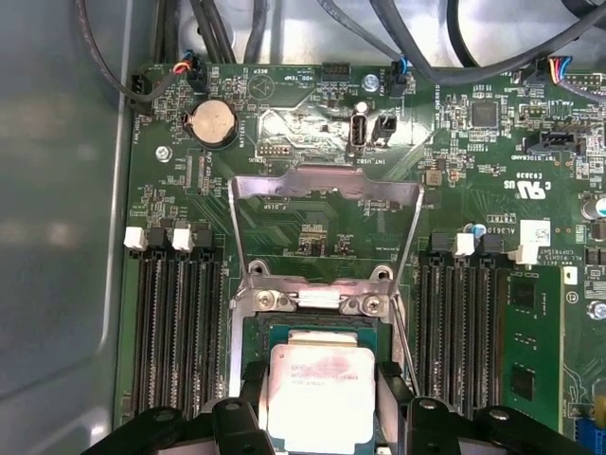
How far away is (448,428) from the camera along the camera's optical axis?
95mm

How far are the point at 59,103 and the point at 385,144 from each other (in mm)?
129

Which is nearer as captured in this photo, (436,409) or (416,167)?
(436,409)

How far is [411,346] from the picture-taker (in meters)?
0.162

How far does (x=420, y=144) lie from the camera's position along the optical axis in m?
0.169

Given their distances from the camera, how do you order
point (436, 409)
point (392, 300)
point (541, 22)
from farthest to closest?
point (541, 22), point (392, 300), point (436, 409)

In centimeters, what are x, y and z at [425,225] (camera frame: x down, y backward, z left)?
(-0.3, -16.7, -5.5)

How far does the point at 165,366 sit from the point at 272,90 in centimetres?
13.4

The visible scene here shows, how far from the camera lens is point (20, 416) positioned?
119mm

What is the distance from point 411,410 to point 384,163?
4.06 inches

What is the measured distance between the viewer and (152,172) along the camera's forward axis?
0.174m

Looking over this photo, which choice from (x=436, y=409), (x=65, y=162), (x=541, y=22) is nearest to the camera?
(x=436, y=409)

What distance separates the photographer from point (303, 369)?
0.148 metres

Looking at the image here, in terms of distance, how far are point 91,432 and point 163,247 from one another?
8.5cm

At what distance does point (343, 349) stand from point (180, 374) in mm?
74

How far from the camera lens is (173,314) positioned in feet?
0.547

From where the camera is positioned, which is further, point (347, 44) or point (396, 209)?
point (347, 44)

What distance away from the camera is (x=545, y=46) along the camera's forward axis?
15.8 centimetres

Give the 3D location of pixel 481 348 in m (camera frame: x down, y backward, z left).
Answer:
(0.050, -0.159, -0.077)

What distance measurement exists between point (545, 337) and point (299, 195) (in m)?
0.110

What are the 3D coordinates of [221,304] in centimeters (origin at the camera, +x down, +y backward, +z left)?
(3.3, -16.8, 3.5)

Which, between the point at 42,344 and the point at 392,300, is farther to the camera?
the point at 392,300

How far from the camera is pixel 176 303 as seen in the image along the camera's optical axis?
16.8 centimetres
